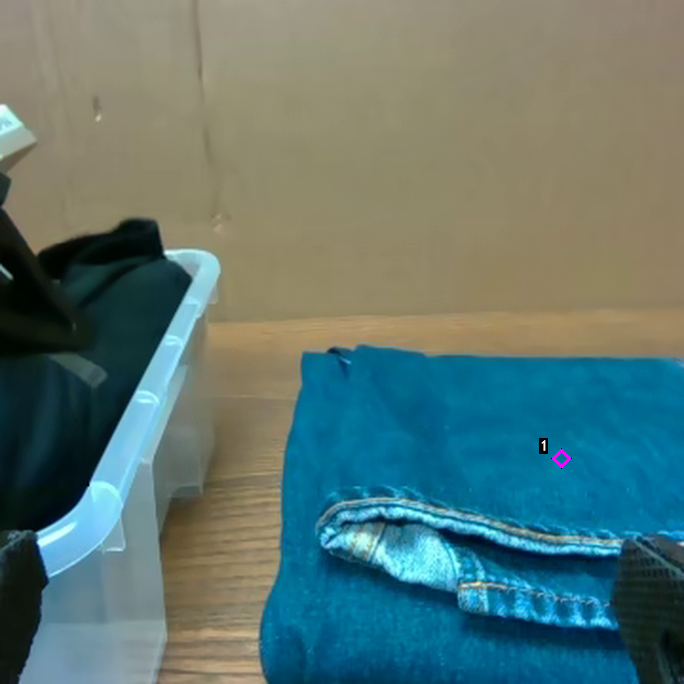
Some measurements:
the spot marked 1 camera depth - 33.6 cm
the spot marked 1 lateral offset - Right 12.7 cm
